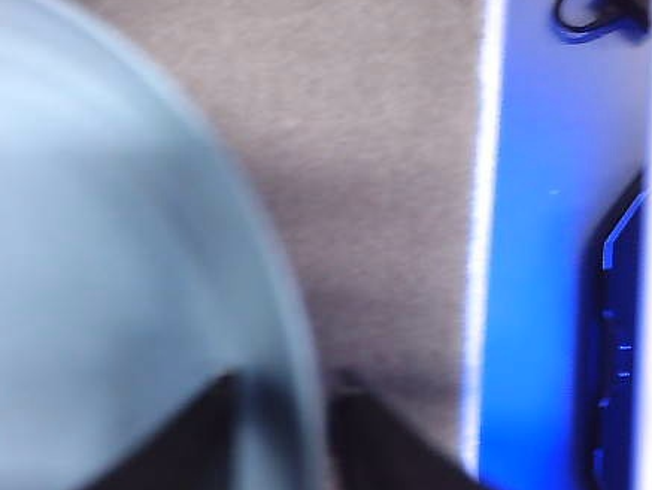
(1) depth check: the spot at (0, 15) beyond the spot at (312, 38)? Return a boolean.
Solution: False
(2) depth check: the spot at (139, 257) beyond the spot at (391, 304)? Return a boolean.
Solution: False
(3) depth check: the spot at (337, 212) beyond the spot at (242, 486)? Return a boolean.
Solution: True
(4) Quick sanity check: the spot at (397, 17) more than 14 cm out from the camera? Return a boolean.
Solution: True
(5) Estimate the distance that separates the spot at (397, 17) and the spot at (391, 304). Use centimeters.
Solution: 10.5
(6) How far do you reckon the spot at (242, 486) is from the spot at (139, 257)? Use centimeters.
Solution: 5.4
